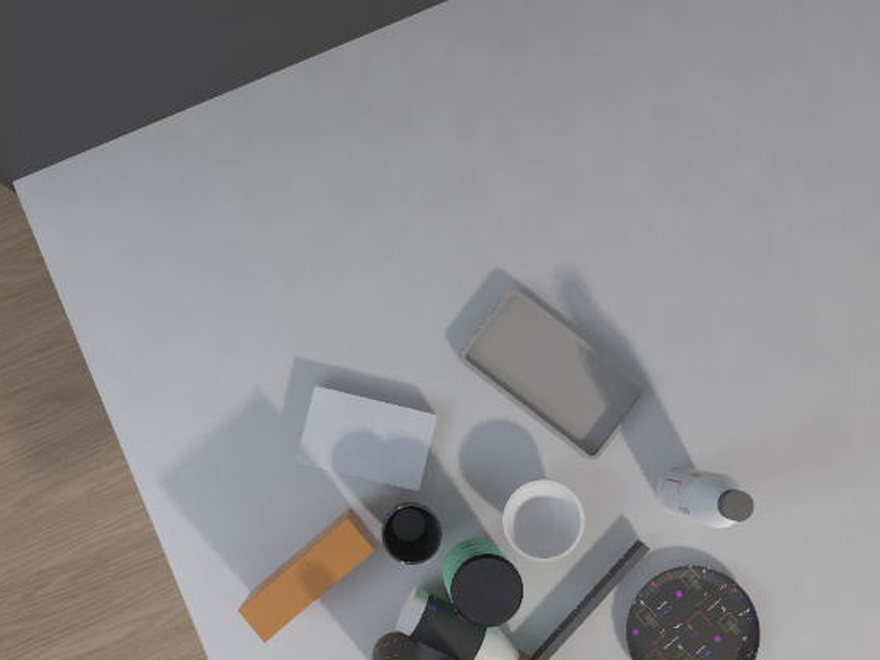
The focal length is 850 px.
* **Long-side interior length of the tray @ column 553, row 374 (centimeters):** 18
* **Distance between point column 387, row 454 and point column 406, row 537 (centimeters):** 10
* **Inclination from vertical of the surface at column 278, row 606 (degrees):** 90
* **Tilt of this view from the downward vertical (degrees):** 7
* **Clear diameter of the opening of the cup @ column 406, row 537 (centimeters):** 6
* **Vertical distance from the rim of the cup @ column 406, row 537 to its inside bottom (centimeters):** 7
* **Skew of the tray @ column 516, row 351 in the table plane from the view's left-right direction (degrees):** 38
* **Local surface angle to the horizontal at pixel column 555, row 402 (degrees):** 0
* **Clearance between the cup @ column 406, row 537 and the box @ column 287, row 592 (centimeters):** 1
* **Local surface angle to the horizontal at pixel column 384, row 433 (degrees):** 0
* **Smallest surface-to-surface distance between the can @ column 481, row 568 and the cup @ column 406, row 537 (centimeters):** 2
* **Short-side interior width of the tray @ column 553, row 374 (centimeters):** 9
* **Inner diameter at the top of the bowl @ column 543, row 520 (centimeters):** 8
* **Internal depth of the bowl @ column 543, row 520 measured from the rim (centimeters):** 4
